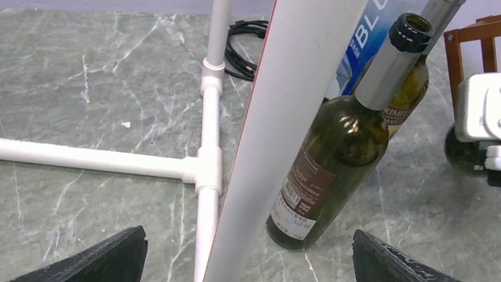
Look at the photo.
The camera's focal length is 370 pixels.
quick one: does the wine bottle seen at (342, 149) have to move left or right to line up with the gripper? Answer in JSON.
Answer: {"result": "left"}
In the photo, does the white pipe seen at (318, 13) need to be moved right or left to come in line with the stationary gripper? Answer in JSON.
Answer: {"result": "left"}
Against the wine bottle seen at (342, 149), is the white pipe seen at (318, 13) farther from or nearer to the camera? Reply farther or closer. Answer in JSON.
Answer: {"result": "closer"}
